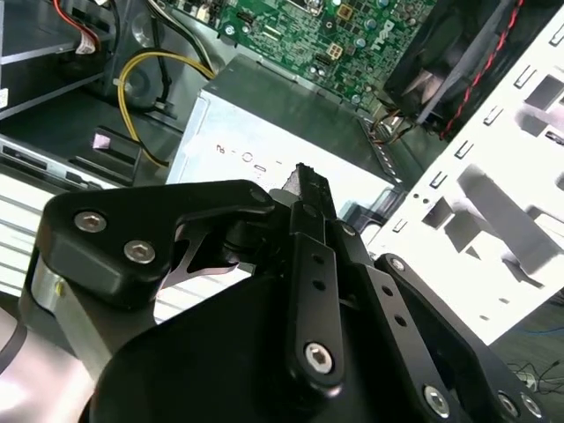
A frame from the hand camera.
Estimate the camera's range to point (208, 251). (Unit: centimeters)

Around 11.1cm.

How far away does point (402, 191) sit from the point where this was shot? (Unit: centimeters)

That's 22.5cm.

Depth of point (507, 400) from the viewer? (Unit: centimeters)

7.9cm or so.

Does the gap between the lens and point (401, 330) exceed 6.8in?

no

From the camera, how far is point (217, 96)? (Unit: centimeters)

Depth: 20.0cm.

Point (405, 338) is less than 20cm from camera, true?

yes

